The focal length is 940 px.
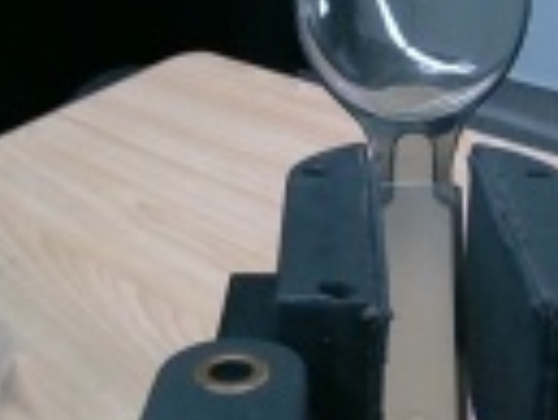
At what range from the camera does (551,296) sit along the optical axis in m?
0.076

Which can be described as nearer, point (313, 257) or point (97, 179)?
point (313, 257)

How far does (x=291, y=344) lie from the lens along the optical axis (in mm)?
77

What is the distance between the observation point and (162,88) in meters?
0.718

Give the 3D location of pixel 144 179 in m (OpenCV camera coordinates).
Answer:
(-0.084, -0.020, 0.604)

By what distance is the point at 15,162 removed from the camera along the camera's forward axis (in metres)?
0.646

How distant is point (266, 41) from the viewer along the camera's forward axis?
1711 millimetres

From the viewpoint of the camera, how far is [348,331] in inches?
3.02

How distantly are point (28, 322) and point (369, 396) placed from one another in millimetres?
435

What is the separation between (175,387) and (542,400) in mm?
31

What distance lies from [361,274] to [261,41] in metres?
1.661

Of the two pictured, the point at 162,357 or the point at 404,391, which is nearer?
the point at 404,391

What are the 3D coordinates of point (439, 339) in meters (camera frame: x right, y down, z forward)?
(0.016, 0.013, 0.094)

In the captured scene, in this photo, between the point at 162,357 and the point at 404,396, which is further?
the point at 162,357

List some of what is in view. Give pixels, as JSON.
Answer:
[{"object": "clear plastic spork", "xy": [413, 6]}]

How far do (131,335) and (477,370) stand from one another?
389 mm

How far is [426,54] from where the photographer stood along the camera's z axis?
0.117 meters

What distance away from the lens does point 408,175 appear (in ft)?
0.376
